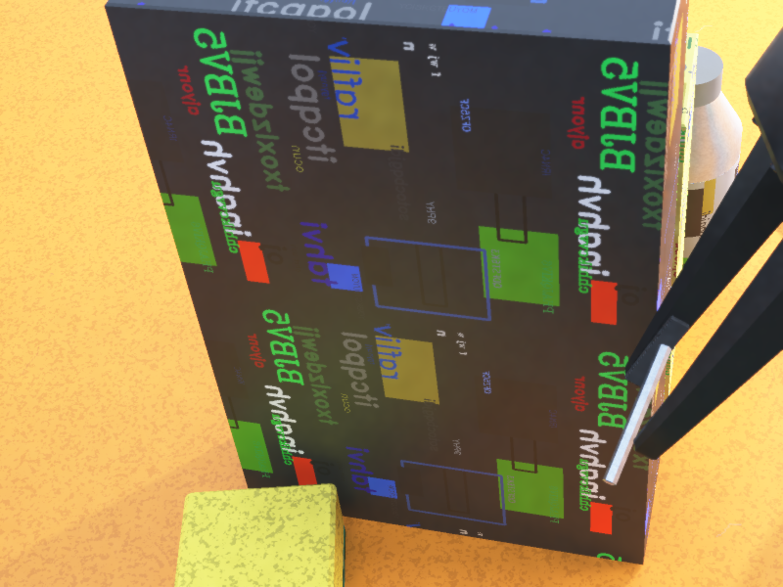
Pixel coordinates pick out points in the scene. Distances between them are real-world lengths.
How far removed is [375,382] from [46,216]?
0.319 meters

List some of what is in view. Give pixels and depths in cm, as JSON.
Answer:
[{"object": "box", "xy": [425, 245], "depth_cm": 47.5}]

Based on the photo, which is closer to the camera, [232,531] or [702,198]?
[232,531]

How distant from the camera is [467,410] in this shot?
0.536 metres

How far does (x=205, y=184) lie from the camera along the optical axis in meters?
0.481

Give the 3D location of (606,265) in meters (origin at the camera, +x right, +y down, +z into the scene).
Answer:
(0.072, -0.009, 0.459)

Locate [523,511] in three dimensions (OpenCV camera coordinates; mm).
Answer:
(55, 92, 575)

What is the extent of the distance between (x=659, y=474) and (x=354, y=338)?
17.5cm

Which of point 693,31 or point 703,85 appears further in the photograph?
point 693,31

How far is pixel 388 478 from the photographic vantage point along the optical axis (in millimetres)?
584

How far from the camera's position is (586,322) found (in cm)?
48.2

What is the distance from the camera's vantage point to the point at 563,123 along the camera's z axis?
0.420 metres

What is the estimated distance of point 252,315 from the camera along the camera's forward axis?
528 mm

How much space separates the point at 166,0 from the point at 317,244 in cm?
10.4

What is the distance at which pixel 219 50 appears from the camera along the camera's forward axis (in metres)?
0.435

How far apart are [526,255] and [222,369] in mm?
153

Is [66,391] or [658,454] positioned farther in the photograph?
[66,391]

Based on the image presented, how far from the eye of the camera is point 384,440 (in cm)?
56.5
